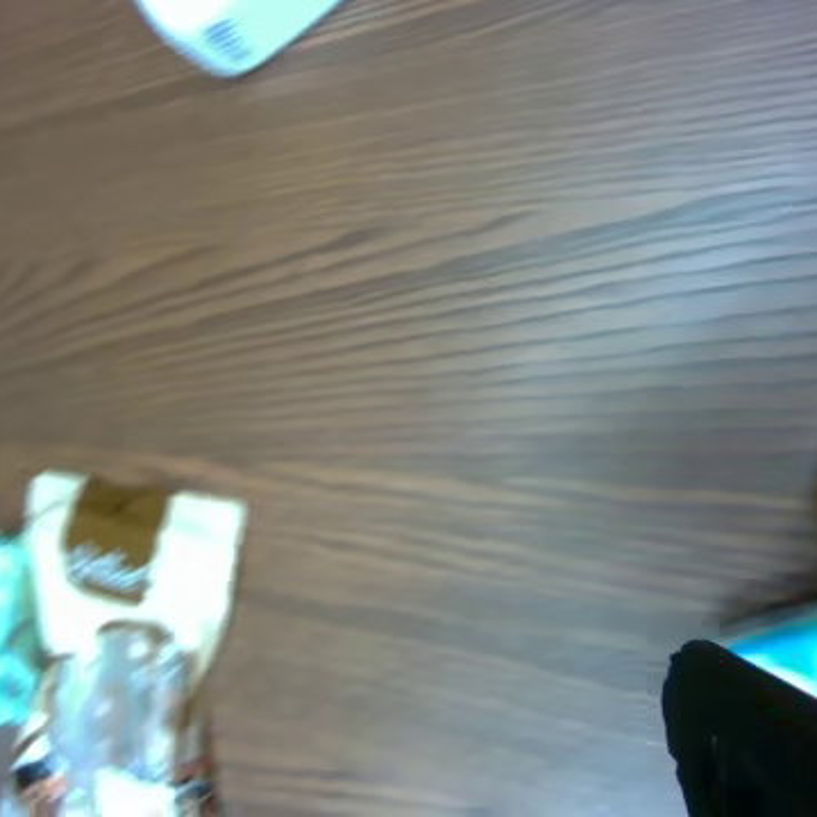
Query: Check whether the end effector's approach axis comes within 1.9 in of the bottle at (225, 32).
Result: No
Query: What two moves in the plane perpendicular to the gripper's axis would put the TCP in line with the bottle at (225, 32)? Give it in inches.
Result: Left 1.7 in, then up 3.5 in
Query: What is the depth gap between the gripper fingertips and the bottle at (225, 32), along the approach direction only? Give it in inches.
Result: 12.6 in
